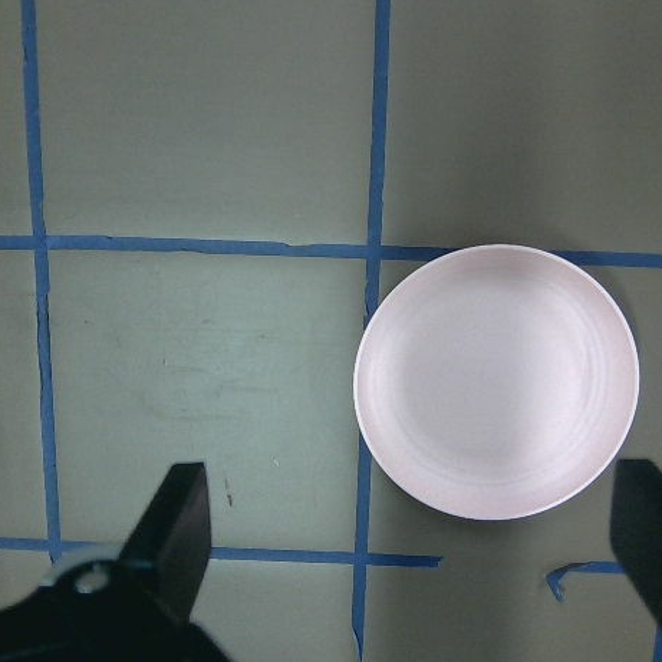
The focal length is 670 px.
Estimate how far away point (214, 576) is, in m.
0.526
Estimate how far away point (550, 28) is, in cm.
45.1
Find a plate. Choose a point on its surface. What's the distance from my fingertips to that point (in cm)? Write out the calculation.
Where the fingertips would meet: pixel (408, 478), depth ≈ 15.9 cm
Plate: pixel (497, 382), depth ≈ 49.0 cm
Forward = object depth - fingertip depth = 49.0 - 15.9 = 33.1 cm
Right of the fingertips ≈ 8.8 cm
Down from the fingertips ≈ 1.1 cm
Total distance = sqrt(forward^2 + right^2 + down^2) = sqrt(33.1^2 + 8.8^2 + 1.1^2) = 34.3 cm
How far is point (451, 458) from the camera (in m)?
0.499
